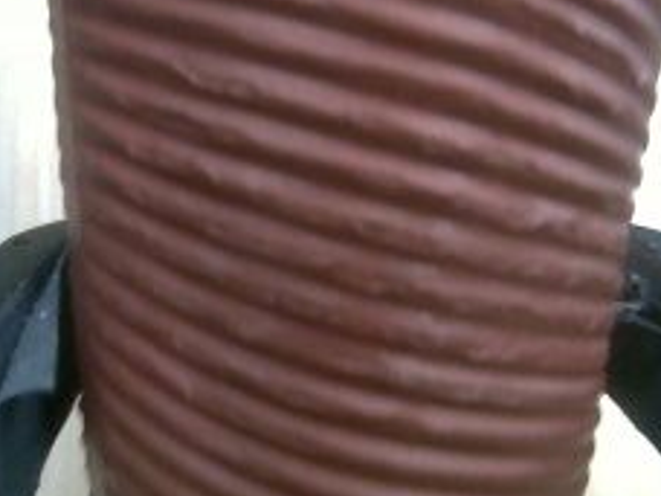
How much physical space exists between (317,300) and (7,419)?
3.6cm

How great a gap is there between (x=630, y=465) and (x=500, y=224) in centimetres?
19.2

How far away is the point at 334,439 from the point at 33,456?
35mm

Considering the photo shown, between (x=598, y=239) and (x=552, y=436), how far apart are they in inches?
0.81

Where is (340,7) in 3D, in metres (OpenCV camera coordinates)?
(0.001, -0.019, 0.050)

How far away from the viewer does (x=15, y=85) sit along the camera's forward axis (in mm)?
208

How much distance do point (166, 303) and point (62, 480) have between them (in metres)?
0.105

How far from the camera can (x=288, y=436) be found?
60 millimetres

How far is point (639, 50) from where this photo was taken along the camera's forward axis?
6.3 centimetres

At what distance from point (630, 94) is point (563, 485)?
41 millimetres

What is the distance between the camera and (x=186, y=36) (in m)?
0.052

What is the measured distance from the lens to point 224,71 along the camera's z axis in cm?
5.1

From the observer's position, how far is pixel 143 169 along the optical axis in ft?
0.187

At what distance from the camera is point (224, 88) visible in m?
0.052

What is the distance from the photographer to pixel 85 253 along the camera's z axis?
66mm

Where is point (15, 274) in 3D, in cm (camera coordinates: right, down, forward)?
(-3.7, 0.3, 7.1)

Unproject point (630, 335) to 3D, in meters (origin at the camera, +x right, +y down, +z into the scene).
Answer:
(0.037, 0.011, 0.081)

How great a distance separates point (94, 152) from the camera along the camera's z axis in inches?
2.40
